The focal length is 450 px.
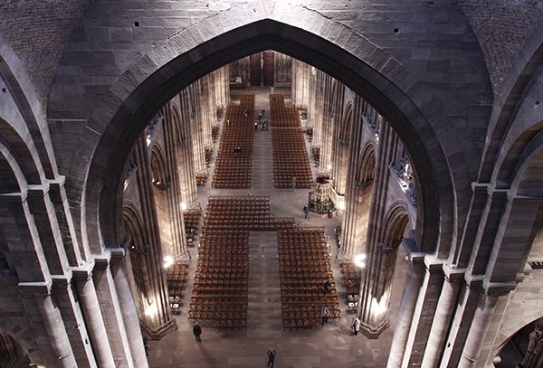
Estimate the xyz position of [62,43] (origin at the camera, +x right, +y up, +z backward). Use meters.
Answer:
(-4.86, 3.27, -10.55)

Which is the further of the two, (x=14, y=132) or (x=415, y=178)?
(x=415, y=178)

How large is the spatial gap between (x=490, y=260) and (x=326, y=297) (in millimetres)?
11828

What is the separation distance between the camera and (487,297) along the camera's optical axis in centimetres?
1221

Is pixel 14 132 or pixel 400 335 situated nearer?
pixel 14 132

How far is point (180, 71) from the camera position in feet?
36.5

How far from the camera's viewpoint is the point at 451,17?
1077 centimetres

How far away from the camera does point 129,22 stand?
1061cm

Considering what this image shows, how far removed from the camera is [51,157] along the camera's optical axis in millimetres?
10703

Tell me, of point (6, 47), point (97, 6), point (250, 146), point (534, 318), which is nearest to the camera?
point (6, 47)

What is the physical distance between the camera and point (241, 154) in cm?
4000

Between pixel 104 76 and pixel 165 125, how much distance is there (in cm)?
1246

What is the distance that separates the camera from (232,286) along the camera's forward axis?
2350 cm

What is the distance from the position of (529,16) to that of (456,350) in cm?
932

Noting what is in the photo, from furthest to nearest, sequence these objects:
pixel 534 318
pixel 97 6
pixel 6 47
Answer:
1. pixel 534 318
2. pixel 97 6
3. pixel 6 47

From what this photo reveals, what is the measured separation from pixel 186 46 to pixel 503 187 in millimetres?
8371

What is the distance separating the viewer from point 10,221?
34.7ft

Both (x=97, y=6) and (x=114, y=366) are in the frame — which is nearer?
(x=97, y=6)

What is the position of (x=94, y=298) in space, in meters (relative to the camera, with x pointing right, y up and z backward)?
(-4.86, -3.15, -12.42)

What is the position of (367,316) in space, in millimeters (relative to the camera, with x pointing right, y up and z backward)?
(4421, -6103, -20766)

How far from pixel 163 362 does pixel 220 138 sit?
2747 centimetres

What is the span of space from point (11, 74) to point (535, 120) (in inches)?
424

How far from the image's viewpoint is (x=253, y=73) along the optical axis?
209 ft
